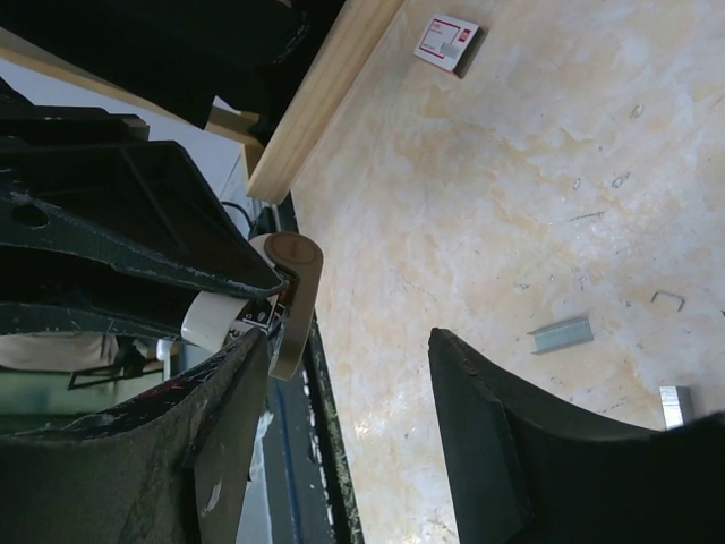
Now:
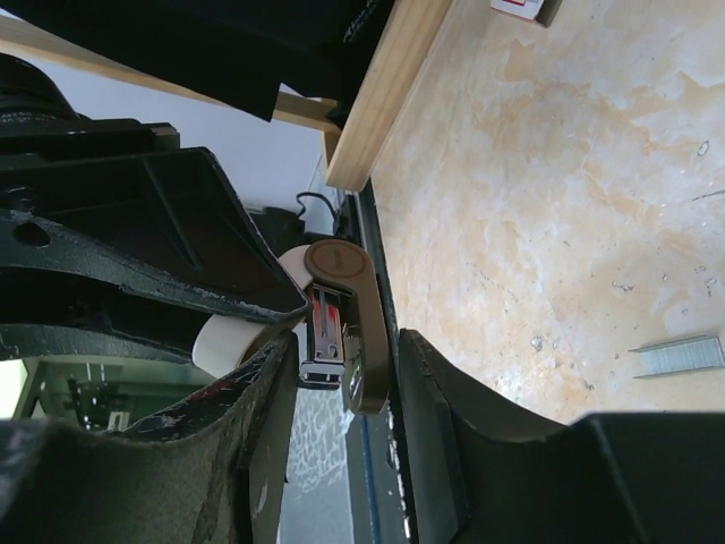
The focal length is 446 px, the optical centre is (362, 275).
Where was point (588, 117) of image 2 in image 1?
[494, 153]
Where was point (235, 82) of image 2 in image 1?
[171, 87]
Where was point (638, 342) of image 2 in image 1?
[533, 327]
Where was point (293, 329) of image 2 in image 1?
moved
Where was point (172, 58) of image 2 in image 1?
[109, 55]
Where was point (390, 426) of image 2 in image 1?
[311, 423]
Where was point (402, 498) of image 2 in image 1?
[325, 489]
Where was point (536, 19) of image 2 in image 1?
[453, 71]
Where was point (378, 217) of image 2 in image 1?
[299, 228]
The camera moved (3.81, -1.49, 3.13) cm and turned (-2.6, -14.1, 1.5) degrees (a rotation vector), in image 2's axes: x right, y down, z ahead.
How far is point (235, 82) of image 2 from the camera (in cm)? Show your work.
Same point in image 1: (171, 87)
Lens distortion: small
Corrected for the turn = (171, 87) rotated by (2.6, 14.1, -1.5) degrees = (284, 81)
Disparity in x = 284 − 235 = 49 px
Pixels from centre = 284 − 362 = -78 px
Depth = (focal length × move right − pixels from centre × move ahead) ÷ disparity = (446 × 3.81 − (-78) × 3.13) ÷ 49 = (1699.26 − (-244.14)) ÷ 49 = 1943.4 ÷ 49 = 39.7 cm
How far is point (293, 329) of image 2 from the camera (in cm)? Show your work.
Same point in image 1: it moved, so can't triangulate
Depth by eye ≈ 13.9 cm
